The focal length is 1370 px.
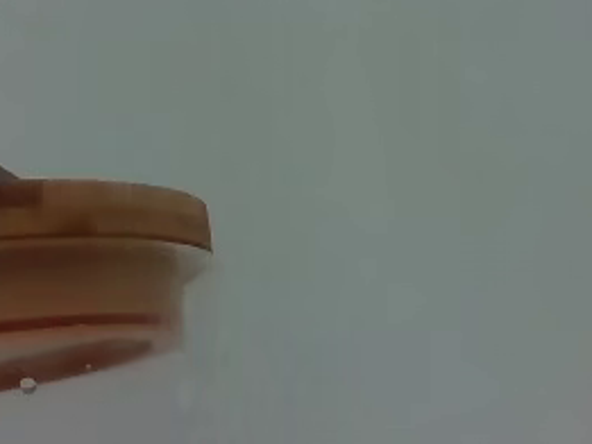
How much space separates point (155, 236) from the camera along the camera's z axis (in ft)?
1.121

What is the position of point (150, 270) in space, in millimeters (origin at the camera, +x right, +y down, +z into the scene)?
(-36, 12, 345)

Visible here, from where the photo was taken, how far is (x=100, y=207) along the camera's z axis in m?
0.327

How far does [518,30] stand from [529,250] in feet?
0.285

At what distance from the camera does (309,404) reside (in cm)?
54.9

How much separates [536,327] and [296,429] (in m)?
0.103

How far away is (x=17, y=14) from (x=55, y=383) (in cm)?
23.1

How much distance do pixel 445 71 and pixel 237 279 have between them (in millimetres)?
119

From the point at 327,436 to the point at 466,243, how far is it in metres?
0.094

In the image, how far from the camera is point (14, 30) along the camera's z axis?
1.907ft

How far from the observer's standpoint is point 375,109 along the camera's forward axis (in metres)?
0.547

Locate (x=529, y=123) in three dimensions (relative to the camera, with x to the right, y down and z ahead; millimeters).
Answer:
(92, -39, 535)

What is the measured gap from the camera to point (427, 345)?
0.540m

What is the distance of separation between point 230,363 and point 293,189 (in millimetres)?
75

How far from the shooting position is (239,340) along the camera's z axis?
55.6 centimetres

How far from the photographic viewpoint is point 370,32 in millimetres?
549

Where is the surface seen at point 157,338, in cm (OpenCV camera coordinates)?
(-3.6, 3.0, 35.6)

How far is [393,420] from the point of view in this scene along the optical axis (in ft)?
1.776
